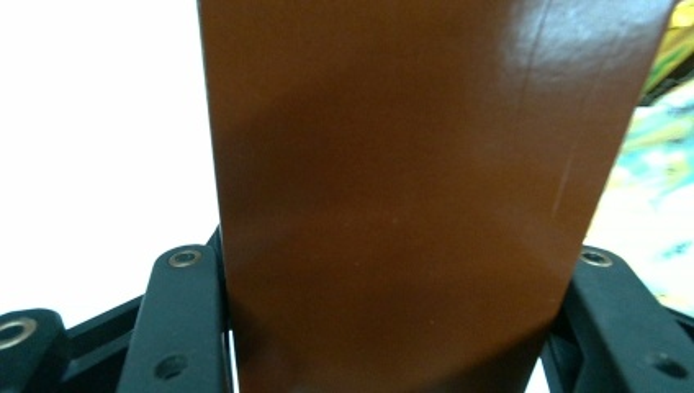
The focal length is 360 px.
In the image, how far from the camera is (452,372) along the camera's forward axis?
0.246 feet

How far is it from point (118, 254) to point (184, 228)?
3.1cm

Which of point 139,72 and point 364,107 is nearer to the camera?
point 364,107

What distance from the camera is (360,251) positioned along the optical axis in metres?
0.06

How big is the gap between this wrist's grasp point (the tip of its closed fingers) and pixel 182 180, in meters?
0.13

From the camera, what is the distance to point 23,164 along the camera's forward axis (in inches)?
7.26

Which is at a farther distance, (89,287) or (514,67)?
(89,287)

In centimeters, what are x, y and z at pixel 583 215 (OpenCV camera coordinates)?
(4.0, 0.3, 5.9)

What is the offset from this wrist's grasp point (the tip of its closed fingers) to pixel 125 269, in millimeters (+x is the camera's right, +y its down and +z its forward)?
(-115, 27, 53)

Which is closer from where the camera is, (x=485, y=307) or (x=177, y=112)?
(x=485, y=307)

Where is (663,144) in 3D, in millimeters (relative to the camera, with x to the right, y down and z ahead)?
(200, -33, 222)

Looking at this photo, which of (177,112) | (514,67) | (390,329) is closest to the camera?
(514,67)

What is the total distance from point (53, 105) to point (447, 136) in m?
0.24

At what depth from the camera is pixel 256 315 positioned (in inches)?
2.74

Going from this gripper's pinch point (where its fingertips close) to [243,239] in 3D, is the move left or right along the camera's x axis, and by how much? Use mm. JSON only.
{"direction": "left", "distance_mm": 28}

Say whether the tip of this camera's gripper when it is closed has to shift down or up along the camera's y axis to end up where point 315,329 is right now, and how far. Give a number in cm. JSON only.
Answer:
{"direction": "down", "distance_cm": 1.9}

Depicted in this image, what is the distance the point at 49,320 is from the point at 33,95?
209 millimetres

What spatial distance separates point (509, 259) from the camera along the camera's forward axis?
0.208ft

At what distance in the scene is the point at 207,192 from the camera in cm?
19.3

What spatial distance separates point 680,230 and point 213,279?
0.29m

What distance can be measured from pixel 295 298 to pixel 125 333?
0.112 ft

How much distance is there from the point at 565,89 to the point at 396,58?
0.080ft

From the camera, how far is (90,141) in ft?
0.65

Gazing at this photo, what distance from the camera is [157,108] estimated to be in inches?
8.51

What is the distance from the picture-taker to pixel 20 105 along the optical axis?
0.20 metres

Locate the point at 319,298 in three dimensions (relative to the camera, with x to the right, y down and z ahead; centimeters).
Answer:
(-0.5, 2.0, 6.8)

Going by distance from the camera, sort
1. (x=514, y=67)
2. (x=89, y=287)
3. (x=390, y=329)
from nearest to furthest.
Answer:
(x=514, y=67) → (x=390, y=329) → (x=89, y=287)
